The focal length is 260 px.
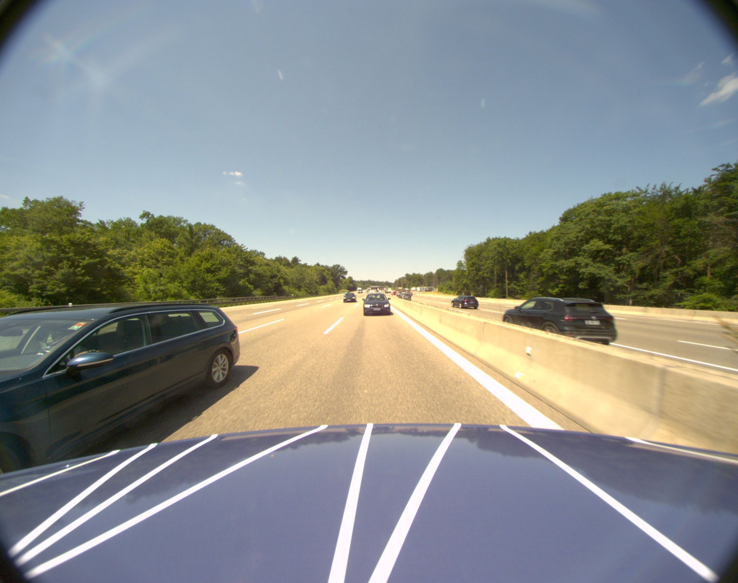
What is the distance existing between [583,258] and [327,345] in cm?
5889

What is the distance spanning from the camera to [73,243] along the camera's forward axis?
2123 centimetres

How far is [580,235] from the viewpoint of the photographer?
49801mm

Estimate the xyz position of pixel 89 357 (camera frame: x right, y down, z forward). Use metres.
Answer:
(-2.67, 0.60, 2.46)

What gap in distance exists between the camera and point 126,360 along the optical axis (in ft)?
10.4

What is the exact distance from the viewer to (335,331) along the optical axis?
11.0 metres

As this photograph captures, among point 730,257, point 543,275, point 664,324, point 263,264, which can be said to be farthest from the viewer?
point 543,275

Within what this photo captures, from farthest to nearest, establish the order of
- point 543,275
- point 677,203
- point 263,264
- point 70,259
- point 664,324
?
point 543,275
point 263,264
point 677,203
point 70,259
point 664,324

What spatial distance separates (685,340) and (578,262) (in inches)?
2400

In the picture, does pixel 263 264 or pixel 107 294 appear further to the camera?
pixel 263 264

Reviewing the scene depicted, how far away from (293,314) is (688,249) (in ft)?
194

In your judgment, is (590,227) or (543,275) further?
(543,275)

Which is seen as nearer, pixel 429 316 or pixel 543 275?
pixel 429 316

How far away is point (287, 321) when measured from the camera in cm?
1501

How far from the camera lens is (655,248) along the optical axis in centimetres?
4271

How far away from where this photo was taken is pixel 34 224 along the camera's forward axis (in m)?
55.3

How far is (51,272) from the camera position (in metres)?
20.3

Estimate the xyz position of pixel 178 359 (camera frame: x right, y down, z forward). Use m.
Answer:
(-2.55, 0.87, 3.44)

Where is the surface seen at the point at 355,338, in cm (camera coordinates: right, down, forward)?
(-54, 158, 927)

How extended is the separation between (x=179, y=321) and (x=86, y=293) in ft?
91.1

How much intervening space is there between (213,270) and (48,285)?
23938 mm

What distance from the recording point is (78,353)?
2.55 metres

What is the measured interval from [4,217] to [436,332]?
361 feet
